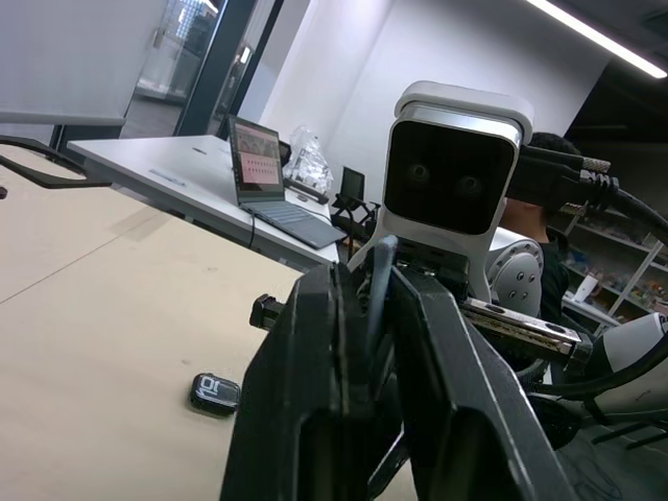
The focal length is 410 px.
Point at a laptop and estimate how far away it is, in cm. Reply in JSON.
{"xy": [254, 143], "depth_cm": 116.2}
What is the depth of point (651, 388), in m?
0.255
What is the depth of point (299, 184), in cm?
169.4
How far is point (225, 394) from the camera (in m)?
0.320
